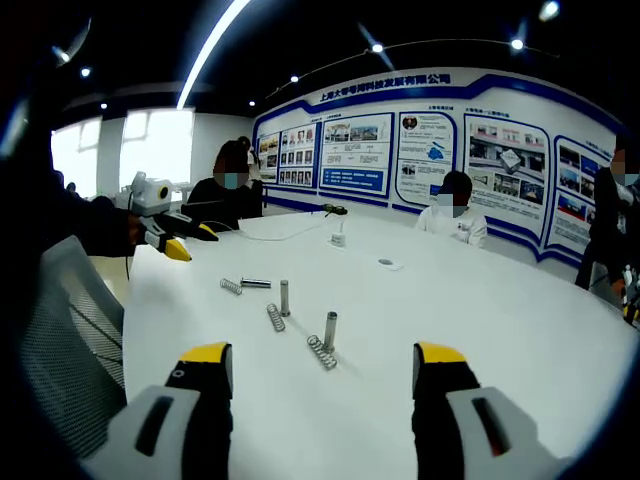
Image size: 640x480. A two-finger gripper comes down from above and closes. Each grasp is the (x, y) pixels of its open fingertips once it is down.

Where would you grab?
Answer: [[237, 283], [275, 285]]

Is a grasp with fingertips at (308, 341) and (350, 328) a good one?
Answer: Yes

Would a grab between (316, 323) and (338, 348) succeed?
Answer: Yes

